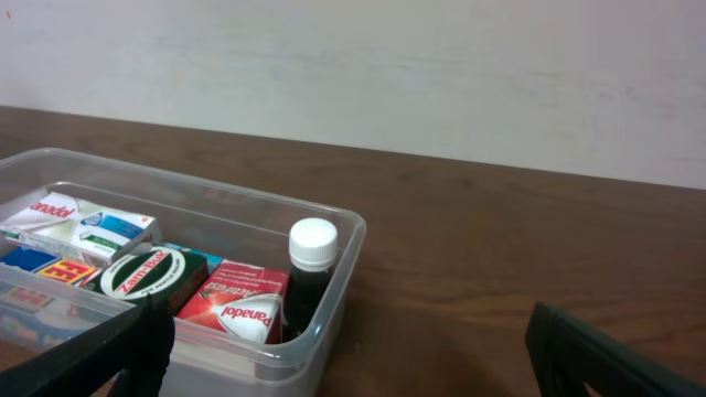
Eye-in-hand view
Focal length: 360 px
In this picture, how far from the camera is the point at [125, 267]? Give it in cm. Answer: 26.1 centimeters or so.
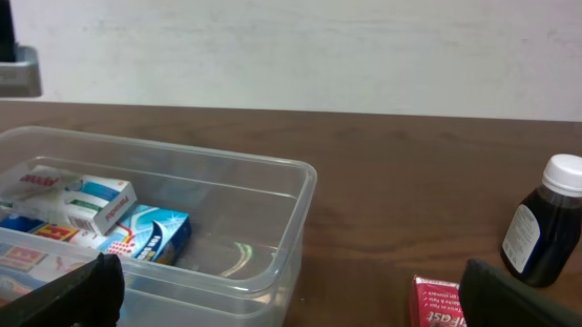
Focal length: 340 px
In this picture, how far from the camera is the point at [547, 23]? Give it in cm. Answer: 48.7 centimeters or so.
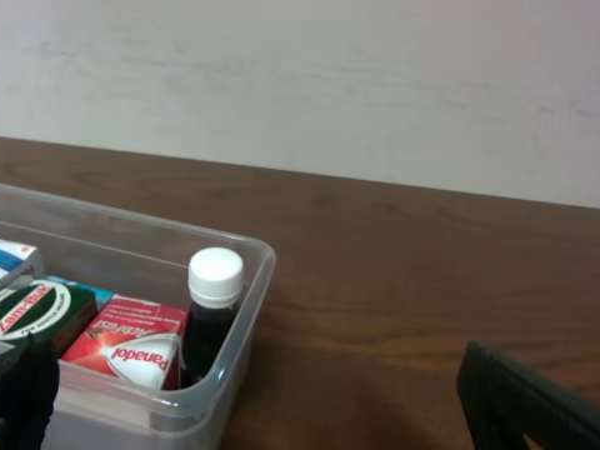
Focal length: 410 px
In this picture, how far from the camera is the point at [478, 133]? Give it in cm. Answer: 56.5 centimeters or so.
